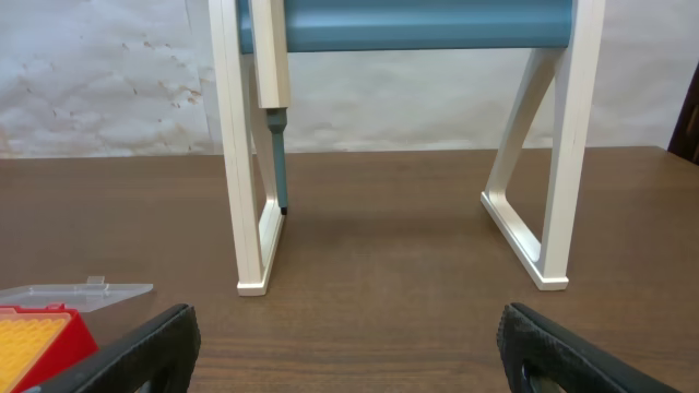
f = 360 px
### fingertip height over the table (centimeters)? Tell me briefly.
I'd estimate 17.4 centimeters.

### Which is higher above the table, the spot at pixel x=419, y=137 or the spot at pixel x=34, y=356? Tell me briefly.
It's the spot at pixel x=34, y=356.

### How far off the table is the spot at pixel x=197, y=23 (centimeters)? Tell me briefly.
Its height is 20.9 centimeters.

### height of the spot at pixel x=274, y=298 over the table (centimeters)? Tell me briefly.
Its height is 0.0 centimeters.

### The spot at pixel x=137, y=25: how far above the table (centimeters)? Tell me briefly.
It's 20.7 centimeters up.

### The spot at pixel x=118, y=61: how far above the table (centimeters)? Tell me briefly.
Its height is 15.7 centimeters.

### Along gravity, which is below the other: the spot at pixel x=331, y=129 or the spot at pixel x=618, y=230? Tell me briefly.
The spot at pixel x=618, y=230 is lower.

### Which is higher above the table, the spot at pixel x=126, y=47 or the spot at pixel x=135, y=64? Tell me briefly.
The spot at pixel x=126, y=47 is higher.

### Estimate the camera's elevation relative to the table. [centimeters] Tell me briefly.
It's 25.2 centimeters up.

